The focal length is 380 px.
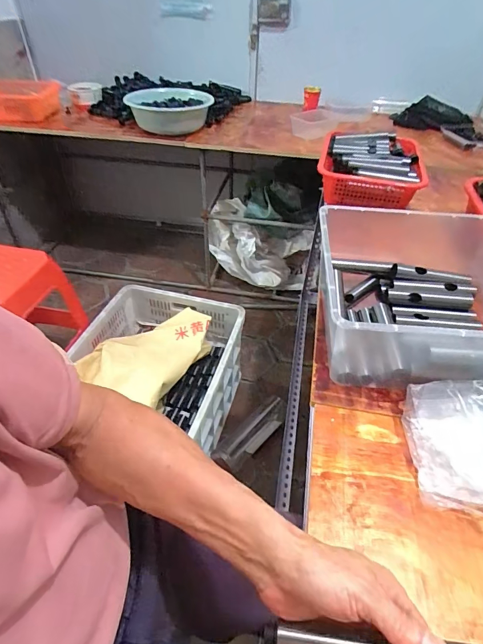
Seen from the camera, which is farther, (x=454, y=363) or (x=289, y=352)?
(x=289, y=352)

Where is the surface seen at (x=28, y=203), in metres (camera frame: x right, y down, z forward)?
(-0.936, -0.521, 1.689)

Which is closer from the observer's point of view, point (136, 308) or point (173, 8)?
point (136, 308)

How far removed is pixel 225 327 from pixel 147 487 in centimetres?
94.7

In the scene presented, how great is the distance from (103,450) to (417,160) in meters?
0.963

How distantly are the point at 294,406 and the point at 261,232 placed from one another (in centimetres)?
72.9

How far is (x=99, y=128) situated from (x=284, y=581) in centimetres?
150.5

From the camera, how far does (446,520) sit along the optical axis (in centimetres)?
42.7

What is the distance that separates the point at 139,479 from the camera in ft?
1.174

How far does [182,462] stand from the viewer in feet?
1.169

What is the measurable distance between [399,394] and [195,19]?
179.0cm

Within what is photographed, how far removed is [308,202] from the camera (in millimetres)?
1428

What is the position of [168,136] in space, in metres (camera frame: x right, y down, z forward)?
(-0.250, -0.638, 1.321)

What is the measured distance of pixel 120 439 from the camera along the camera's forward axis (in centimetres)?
36.4

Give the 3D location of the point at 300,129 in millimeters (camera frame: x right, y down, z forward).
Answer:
(210, -692, 1378)

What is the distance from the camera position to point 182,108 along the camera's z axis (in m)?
1.218

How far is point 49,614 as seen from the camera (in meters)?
0.300

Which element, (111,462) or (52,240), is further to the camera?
(52,240)

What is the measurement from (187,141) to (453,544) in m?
1.296

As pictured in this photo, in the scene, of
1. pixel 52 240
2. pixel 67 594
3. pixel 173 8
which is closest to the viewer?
pixel 67 594

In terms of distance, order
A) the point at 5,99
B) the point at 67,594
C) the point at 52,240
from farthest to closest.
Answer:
the point at 52,240
the point at 5,99
the point at 67,594

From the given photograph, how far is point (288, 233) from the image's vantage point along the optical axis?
1.543 meters

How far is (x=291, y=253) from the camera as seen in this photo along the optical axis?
160.8cm
